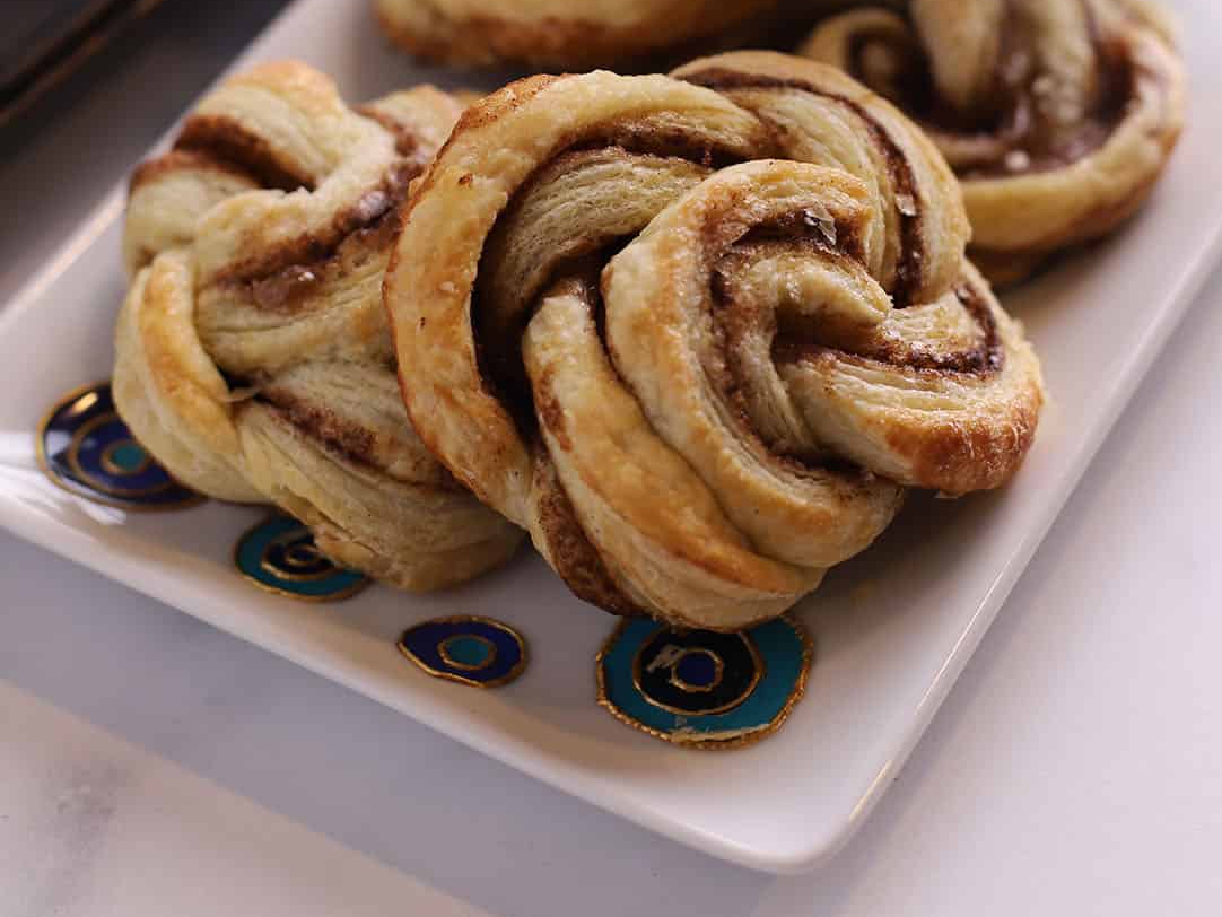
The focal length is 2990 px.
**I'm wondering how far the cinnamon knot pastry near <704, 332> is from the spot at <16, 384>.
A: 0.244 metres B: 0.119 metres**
B

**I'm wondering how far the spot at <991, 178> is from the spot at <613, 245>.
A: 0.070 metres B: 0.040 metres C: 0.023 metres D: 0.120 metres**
A

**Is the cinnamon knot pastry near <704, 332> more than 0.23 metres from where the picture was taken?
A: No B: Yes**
B

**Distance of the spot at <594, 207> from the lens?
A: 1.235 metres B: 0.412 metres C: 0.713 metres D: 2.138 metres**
B

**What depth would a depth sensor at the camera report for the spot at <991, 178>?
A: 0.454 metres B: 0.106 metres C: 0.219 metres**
A

